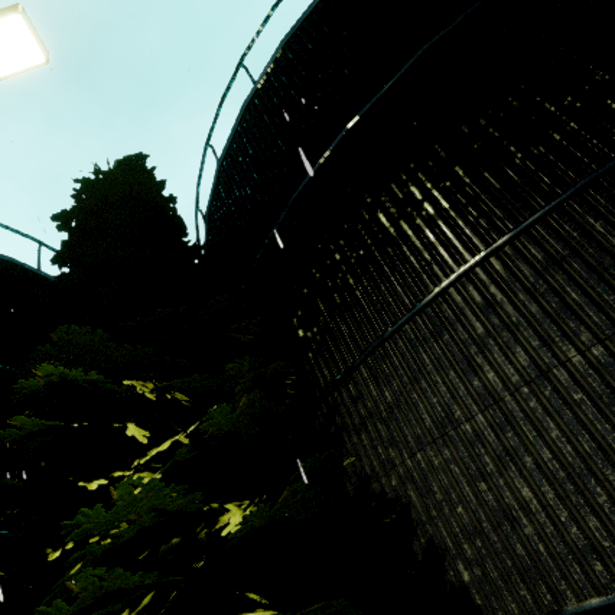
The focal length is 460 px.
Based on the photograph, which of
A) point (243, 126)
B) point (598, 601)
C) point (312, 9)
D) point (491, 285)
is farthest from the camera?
point (243, 126)

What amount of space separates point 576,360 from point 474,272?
133 cm

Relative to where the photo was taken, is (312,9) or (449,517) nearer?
(449,517)

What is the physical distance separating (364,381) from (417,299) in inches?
53.6

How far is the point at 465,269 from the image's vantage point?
18.0 feet

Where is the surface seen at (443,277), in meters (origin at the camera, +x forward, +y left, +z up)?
(5.71, -1.59, 0.37)

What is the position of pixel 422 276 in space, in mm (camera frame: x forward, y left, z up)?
(5925, -1388, 402)

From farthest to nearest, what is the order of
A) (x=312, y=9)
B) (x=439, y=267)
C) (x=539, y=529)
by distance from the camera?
(x=312, y=9)
(x=439, y=267)
(x=539, y=529)

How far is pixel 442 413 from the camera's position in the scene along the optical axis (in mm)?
5530

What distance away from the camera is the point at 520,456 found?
490 centimetres

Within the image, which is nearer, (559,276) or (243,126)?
(559,276)

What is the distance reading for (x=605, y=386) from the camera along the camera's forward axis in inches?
178

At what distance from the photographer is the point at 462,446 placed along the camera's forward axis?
17.5ft

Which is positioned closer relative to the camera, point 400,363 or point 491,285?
point 491,285

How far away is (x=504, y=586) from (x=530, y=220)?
3642mm

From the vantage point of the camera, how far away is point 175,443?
580 cm

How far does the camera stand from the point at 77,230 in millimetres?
7349

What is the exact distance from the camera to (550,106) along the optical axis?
5399 mm

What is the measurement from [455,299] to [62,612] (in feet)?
15.6

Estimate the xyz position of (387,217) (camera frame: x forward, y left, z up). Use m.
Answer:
(6.42, -1.06, 1.25)

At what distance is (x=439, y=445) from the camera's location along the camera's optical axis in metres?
5.51

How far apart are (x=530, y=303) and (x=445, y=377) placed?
1.21m

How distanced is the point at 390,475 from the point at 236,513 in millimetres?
2312
